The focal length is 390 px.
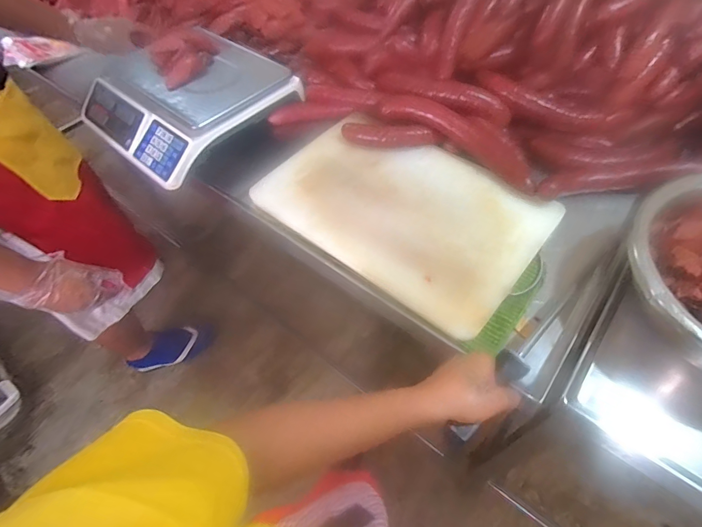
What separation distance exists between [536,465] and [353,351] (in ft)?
2.18

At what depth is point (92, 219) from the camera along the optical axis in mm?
906

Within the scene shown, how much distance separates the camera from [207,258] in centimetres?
160.3

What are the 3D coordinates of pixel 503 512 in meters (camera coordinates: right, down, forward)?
(0.435, 0.707, 1.109)

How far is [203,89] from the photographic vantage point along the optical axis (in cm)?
76.3

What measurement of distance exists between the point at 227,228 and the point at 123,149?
874 millimetres

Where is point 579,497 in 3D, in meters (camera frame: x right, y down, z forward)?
(0.656, 0.671, 1.115)

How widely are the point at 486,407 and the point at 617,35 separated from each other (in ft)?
2.09

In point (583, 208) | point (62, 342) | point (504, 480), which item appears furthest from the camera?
point (62, 342)

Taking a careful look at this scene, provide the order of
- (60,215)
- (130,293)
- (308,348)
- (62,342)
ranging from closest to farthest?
(60,215) < (130,293) < (308,348) < (62,342)

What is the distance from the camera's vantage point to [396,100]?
0.71m

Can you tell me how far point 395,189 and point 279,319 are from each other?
3.097ft

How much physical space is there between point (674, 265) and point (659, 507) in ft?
3.37

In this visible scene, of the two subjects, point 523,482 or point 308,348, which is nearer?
point 523,482

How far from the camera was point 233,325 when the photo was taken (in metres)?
1.49

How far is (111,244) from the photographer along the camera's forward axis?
1023 millimetres

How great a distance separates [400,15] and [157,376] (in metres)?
1.38

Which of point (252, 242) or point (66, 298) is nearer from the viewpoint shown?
point (66, 298)

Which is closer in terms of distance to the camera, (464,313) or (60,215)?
(464,313)

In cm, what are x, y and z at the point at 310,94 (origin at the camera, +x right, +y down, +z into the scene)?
(-8.3, -34.8, 81.6)

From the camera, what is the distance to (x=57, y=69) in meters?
1.06

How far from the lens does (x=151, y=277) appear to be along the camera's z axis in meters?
1.05

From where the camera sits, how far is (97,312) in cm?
98.7
